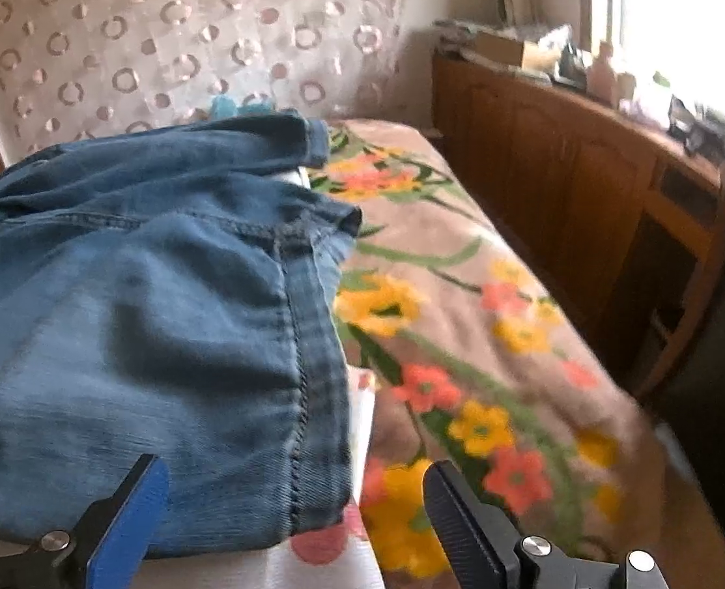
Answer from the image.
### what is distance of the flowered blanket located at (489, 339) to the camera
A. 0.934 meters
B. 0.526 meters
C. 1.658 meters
B

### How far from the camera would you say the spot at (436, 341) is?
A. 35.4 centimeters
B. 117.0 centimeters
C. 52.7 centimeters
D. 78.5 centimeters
C

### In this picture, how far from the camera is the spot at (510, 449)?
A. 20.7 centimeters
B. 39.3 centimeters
B

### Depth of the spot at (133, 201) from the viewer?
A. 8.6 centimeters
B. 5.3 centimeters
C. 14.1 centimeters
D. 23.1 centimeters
D

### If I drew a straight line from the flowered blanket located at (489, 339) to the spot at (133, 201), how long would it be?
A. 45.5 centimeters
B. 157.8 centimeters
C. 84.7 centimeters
A

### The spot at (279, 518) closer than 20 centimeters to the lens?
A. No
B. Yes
B

